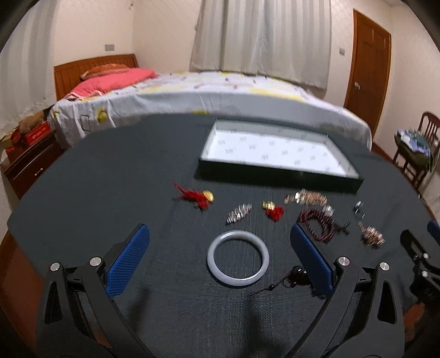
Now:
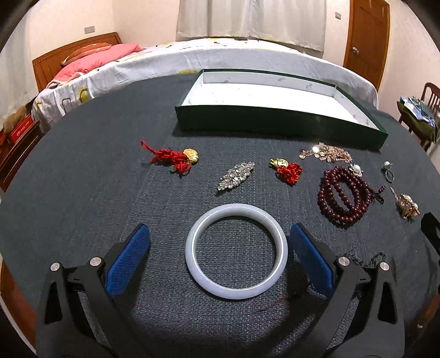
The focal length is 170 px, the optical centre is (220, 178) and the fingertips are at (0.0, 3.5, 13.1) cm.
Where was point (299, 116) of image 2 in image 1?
[287, 172]
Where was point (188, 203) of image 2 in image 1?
[207, 229]
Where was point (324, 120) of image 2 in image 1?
[306, 174]
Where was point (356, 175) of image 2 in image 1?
[325, 215]
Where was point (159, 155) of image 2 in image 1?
[187, 194]
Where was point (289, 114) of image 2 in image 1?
[280, 171]
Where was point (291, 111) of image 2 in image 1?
[282, 169]
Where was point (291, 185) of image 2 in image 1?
[275, 221]
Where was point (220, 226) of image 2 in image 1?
[227, 244]
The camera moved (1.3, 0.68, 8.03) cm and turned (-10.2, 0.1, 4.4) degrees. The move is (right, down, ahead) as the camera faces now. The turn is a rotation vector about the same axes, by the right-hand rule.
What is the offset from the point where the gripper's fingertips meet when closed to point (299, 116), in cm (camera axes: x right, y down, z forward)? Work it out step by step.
In image 1: (287, 172)
Lens distortion: too large to triangulate
Estimated depth ≈ 17.5 cm
Right of the camera ≈ 9.3 cm
Down from the camera ≈ -7.2 cm
Offset = (right, down, depth) − fingertips = (9.3, -7.2, 17.5) − (0.0, 3.5, 13.1) = (9.3, -10.7, 4.4) cm
Between the fingers? no
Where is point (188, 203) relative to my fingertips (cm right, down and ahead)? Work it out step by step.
In image 1: (207, 229)
Lens distortion: small
Without the rotation = (207, 229) rotated by (10.2, -0.1, -4.4) degrees = (210, 198)
Shift in x = 210 − 188 = 22 px
Pixels from centre = 210 − 220 = -10 px
Depth = (focal length × move right − pixels from centre × move ahead) / shift = (170 × 1.3 − (-10) × 8.03) / 22 = (221 − (-80.3)) / 22 = 301.3 / 22 = 13.7 cm
Right of the camera = (x − centre x) × depth / focal length = (188 − 220) × 13.7 / 170 = -2.6 cm
Down from the camera = (y − centre y) × depth / focal length = (203 − 178) × 13.7 / 170 = 2.0 cm
Offset = (right, down, depth) − fingertips = (-2.6, 2.0, 13.7) − (0.0, 3.5, 13.1) = (-2.6, -1.5, 0.6) cm
Between the fingers? maybe
